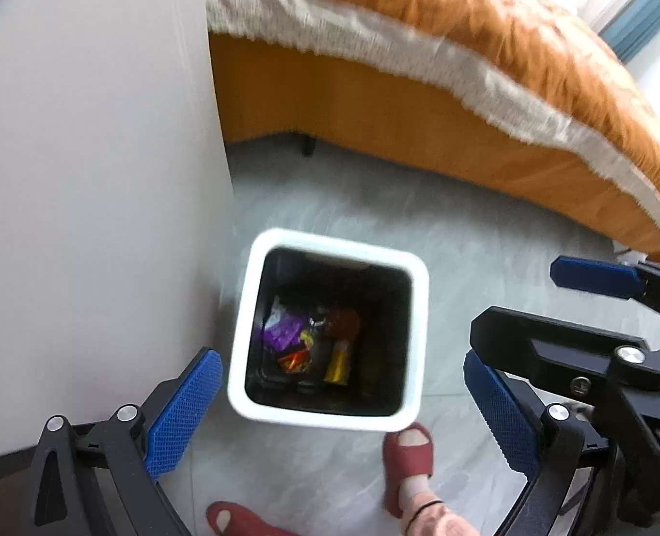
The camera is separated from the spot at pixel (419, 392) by 12.3 inches.
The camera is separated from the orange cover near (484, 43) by 11.2 inches.
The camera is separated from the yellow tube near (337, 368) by 21.7 inches.
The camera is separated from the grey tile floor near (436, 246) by 28.4 inches.
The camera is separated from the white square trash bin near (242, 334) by 11.8 inches.
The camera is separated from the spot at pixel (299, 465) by 20.6 inches.
